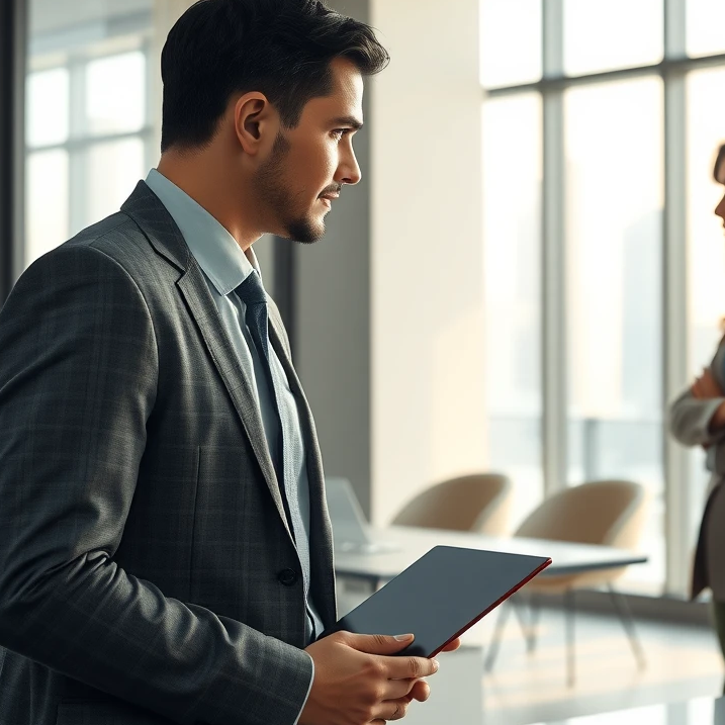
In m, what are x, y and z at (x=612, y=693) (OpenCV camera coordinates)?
(1.07, 1.42, 6.56)

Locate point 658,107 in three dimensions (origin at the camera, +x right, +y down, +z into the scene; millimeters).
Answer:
(1670, -1436, 8570)

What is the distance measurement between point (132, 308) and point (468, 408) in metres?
7.20

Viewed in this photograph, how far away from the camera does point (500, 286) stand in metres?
9.48

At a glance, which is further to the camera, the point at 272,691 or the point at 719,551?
the point at 719,551

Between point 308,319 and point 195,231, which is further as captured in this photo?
point 308,319

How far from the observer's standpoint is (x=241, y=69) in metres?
1.59

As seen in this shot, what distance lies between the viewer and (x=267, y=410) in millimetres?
1635

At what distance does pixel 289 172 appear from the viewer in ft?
5.32

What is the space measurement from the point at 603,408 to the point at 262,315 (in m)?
7.44

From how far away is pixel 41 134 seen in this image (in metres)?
7.52

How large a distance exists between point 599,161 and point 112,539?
784 centimetres

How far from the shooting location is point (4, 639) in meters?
1.40

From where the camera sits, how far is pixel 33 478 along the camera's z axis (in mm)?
1381

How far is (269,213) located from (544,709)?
5008mm

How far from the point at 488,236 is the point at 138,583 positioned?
8257mm

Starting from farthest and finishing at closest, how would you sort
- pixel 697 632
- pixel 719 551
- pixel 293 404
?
pixel 697 632 > pixel 719 551 > pixel 293 404

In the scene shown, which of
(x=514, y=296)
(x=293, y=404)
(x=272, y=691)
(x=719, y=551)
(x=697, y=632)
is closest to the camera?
(x=272, y=691)

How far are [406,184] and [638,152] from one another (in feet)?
4.75

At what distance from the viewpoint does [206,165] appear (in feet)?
5.36

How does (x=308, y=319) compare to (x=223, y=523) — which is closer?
(x=223, y=523)

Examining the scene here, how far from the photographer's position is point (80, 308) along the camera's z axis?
4.67 feet

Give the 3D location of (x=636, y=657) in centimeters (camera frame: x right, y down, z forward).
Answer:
(130, 140, 725)
